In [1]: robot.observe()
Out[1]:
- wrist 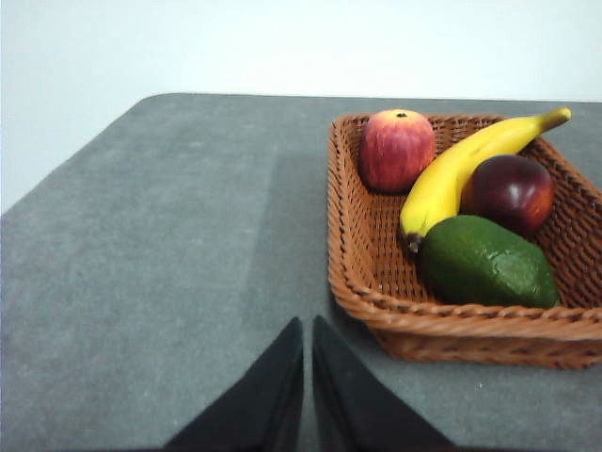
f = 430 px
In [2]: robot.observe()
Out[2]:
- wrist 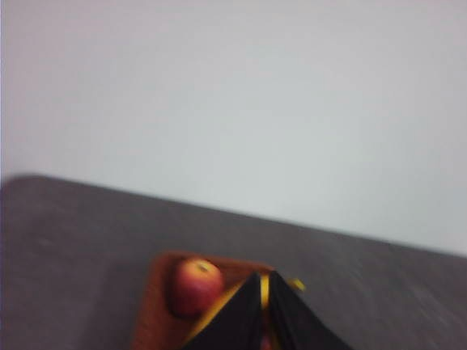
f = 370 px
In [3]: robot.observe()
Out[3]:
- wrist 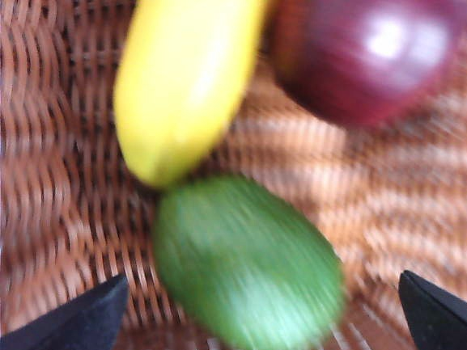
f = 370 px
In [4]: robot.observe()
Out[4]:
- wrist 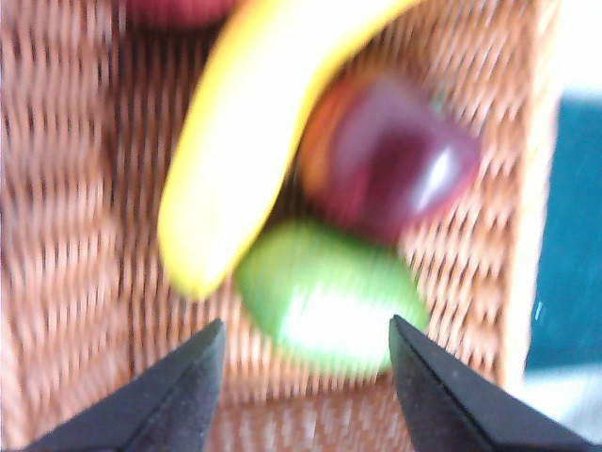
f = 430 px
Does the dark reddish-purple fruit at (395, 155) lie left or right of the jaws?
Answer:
Right.
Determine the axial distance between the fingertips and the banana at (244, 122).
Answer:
Approx. 37 mm.
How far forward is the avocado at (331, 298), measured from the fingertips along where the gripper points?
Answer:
Approx. 36 mm.
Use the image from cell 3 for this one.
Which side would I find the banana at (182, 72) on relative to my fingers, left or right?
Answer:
Left.
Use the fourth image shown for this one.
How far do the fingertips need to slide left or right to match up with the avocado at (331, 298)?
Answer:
Right: 7 mm.
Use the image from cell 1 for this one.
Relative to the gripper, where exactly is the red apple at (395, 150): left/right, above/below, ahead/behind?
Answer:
Right: 76 mm; up: 2 mm; forward: 270 mm.
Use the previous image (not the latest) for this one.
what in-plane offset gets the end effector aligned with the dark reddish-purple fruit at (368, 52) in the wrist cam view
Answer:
Right: 30 mm; up: 72 mm.
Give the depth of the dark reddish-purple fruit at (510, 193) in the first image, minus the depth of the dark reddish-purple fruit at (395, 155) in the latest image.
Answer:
173 mm.
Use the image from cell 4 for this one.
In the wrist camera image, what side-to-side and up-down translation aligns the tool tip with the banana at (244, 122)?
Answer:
Left: 22 mm; up: 54 mm.
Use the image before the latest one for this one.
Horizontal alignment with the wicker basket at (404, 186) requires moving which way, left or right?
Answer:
Right.
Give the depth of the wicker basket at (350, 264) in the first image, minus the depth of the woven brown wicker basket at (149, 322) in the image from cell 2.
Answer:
-186 mm.
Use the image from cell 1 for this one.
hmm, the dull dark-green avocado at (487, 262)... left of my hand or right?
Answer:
Right.
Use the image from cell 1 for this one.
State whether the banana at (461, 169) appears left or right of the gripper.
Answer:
Right.
